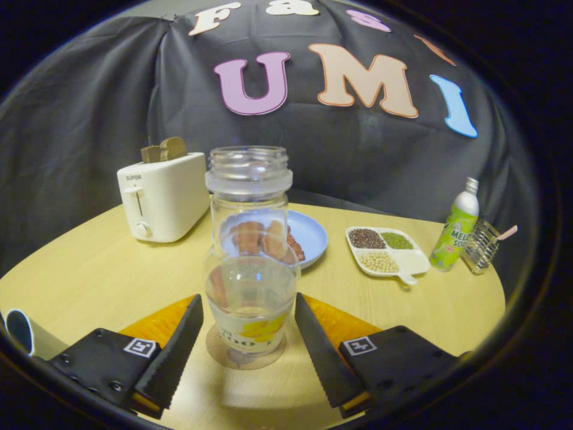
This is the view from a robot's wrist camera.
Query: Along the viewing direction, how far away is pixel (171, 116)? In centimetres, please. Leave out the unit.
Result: 62.4
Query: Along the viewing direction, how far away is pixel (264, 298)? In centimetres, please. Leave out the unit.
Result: 9.6
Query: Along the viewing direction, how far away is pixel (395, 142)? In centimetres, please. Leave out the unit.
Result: 49.1
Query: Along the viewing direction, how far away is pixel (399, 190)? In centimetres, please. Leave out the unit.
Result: 55.7
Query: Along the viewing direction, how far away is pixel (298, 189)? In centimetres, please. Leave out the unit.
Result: 66.7
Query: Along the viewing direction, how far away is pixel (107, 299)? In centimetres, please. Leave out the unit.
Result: 15.6
